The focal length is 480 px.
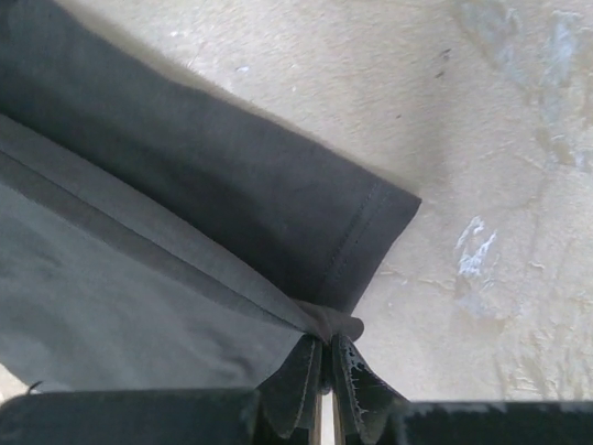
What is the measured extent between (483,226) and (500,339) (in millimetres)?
54

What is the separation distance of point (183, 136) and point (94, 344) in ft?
0.347

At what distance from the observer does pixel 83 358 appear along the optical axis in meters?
0.217

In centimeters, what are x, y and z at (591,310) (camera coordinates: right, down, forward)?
(11.4, 3.4, 17.4)

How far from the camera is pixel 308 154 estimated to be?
0.162 m

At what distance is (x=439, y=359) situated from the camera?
0.199 m

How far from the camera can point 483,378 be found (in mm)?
200

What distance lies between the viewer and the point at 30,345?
0.714 ft

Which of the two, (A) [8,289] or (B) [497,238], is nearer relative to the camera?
(B) [497,238]

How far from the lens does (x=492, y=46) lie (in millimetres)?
138

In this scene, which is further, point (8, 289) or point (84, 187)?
point (8, 289)

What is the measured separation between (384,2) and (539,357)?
0.495ft

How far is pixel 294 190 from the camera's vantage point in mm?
168

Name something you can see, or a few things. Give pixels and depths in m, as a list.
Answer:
- grey fabric (80, 273): 0.193 m

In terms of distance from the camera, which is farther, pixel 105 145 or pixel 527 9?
pixel 105 145

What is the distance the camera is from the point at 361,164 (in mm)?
163

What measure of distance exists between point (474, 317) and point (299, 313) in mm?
75

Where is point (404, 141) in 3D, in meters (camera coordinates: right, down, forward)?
(0.036, -0.027, 0.156)
